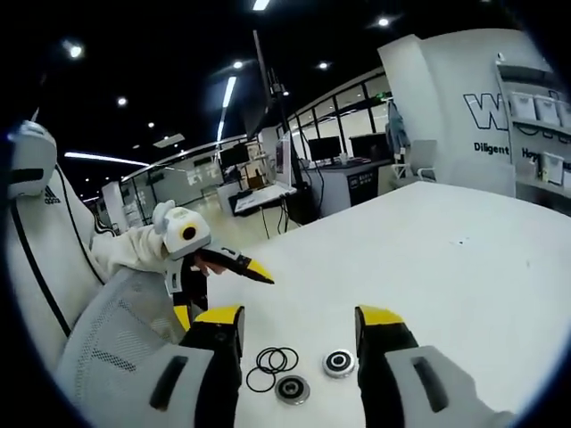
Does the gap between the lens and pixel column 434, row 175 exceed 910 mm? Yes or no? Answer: yes
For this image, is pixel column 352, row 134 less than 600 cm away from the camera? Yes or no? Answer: yes
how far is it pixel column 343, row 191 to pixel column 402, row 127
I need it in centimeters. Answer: about 117.8 cm
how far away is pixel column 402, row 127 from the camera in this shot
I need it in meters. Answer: about 1.893 m
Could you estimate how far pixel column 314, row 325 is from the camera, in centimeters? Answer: about 27.1 cm
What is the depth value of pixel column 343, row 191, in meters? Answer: about 2.211 m
